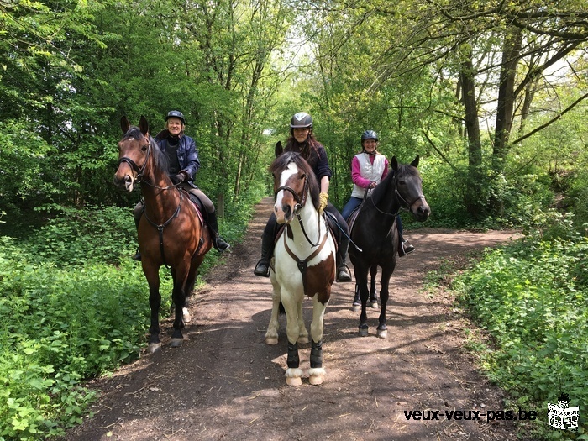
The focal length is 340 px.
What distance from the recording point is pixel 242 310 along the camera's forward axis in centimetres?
607

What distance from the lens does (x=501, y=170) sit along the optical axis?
1303 centimetres

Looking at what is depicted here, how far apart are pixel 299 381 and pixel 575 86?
43.6ft

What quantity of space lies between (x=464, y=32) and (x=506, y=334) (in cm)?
647

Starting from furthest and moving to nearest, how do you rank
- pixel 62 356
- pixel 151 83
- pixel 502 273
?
pixel 151 83 > pixel 502 273 > pixel 62 356

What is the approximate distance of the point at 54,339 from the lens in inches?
154

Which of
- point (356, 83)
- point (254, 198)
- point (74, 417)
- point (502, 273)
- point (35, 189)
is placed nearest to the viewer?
point (74, 417)

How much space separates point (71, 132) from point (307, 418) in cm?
1083

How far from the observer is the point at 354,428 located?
304 centimetres

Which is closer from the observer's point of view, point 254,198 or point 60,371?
point 60,371

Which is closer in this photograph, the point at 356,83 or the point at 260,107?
the point at 356,83

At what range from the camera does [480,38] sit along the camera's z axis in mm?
8117

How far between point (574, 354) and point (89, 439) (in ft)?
15.1

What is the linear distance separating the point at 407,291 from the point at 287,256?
14.4 feet

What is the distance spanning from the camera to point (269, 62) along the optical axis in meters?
18.9

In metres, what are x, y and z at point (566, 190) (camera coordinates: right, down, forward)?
(14.42, -1.60, 17.78)

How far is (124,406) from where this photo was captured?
335 centimetres

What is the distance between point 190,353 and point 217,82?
12.0m

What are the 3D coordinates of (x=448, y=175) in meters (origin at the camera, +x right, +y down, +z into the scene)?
(6.72, -1.94, 14.65)

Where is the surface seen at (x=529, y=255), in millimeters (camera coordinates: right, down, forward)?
(4944, 740, 7051)

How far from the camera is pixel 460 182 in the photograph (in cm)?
1384

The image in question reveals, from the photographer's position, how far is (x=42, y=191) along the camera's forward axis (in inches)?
362

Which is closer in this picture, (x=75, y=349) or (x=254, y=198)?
(x=75, y=349)
